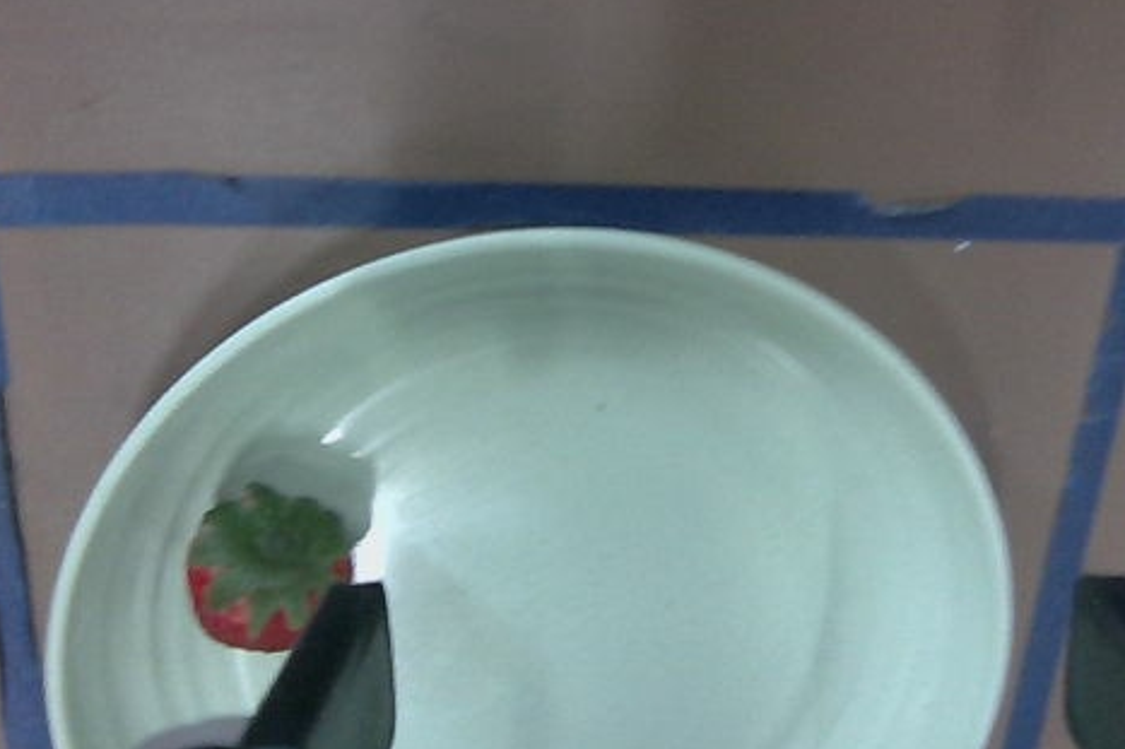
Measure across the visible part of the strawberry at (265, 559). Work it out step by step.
Real size ≈ 3.1 cm
Edge pixels: (205, 631), (315, 501)
Size in pixels = sqrt((315 - 205)^2 + (631 - 501)^2) = 170 px
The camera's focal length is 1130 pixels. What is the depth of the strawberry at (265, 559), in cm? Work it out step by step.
Depth = focal length * real size / size in pixels = 1130 * 3.1 / 170 = 20.6 cm
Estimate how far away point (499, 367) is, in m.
0.224
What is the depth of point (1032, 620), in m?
0.271
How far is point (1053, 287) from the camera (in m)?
0.240
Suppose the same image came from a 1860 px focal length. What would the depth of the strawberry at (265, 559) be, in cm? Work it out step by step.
Depth = focal length * real size / size in pixels = 1860 * 3.1 / 170 = 33.9 cm
